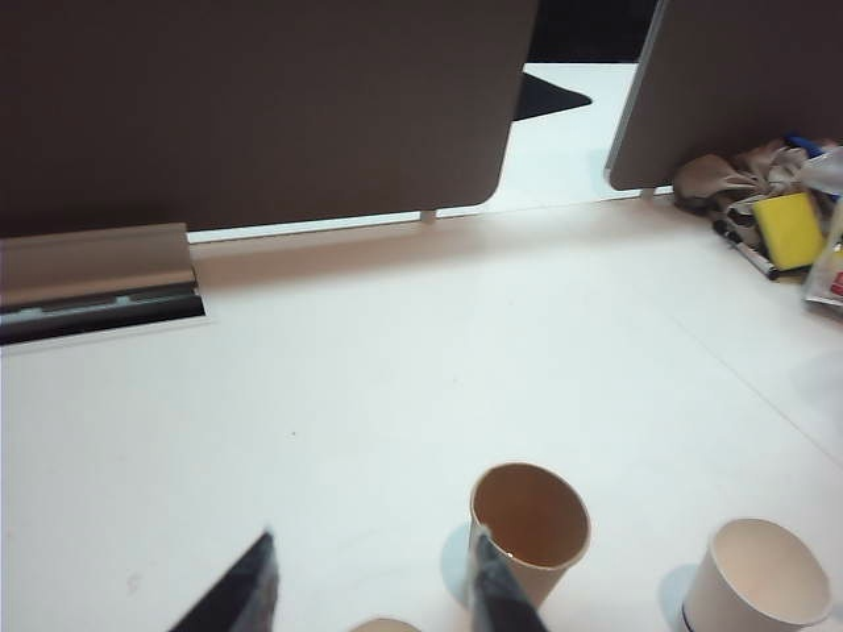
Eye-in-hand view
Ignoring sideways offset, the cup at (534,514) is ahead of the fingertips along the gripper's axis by 234 mm.
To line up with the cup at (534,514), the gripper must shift right.
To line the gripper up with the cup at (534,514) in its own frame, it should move 77 mm right and 242 mm down.
